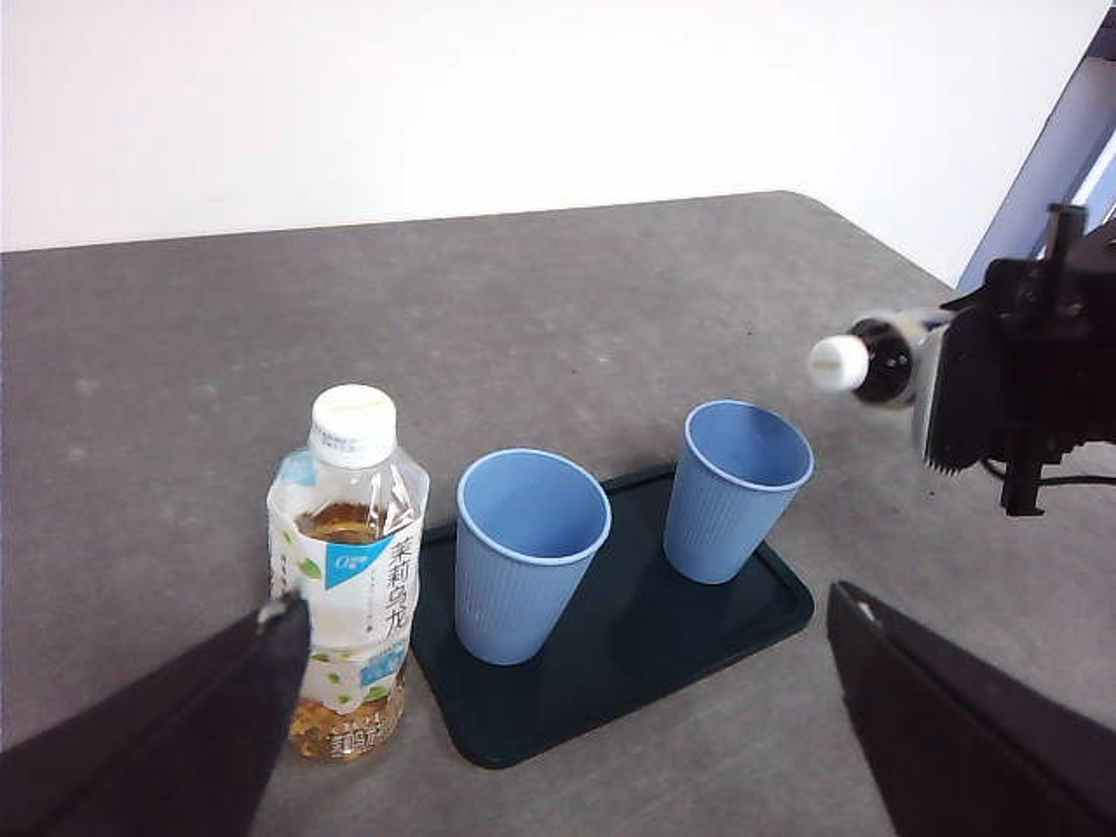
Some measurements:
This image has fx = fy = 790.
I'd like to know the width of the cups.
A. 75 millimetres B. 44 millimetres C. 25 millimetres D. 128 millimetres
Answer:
A. 75 millimetres
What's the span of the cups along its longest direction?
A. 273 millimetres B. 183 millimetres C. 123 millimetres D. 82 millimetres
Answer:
C. 123 millimetres
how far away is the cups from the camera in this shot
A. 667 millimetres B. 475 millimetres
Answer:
B. 475 millimetres
